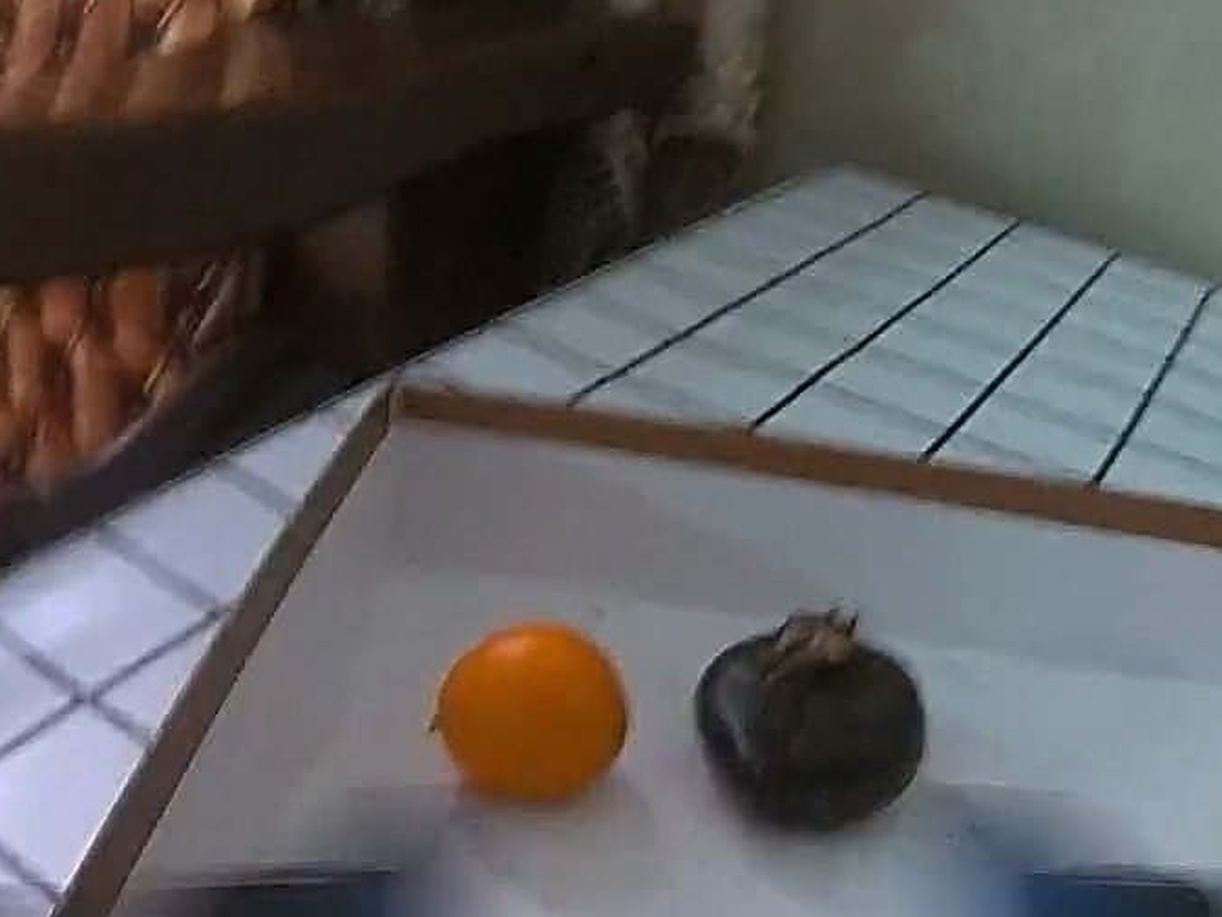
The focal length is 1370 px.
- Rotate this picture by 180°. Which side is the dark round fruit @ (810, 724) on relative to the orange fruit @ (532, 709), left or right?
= left
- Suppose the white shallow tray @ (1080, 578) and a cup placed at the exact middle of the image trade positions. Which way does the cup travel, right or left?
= right
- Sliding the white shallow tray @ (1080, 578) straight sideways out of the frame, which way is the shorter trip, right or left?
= right
